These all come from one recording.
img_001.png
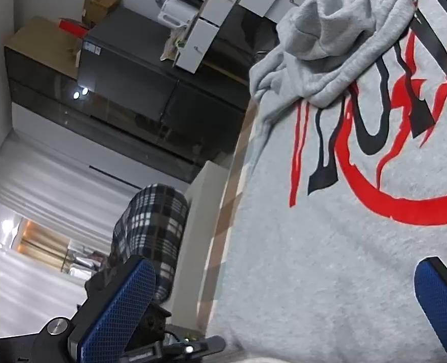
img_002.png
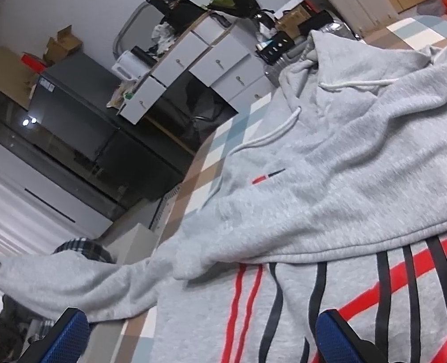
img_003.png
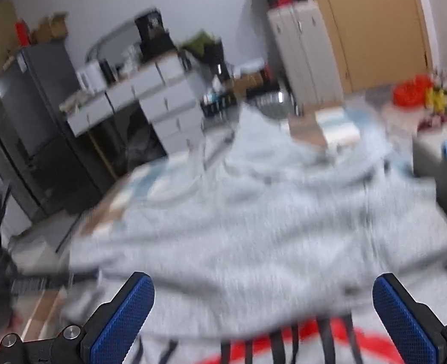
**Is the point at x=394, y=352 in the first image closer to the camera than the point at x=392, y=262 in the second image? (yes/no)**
yes

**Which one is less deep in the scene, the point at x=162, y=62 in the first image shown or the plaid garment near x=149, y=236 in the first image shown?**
the plaid garment near x=149, y=236 in the first image shown

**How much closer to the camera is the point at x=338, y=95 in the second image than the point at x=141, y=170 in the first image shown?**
2.61 meters

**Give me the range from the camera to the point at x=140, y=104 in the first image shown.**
2.16 meters

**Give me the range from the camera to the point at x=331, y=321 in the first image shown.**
0.21 meters

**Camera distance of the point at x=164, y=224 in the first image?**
0.58 meters

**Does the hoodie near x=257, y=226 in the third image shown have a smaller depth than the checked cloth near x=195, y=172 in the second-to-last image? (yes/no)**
yes

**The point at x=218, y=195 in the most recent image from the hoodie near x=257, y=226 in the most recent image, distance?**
0.11 meters

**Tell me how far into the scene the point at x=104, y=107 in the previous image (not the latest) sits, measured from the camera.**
1.76 meters

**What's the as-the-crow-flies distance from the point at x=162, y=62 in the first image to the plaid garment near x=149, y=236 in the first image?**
1.63 meters

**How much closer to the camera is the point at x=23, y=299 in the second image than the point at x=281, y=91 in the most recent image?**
0.80 meters

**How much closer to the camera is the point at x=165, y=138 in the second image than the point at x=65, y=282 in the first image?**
0.63 meters

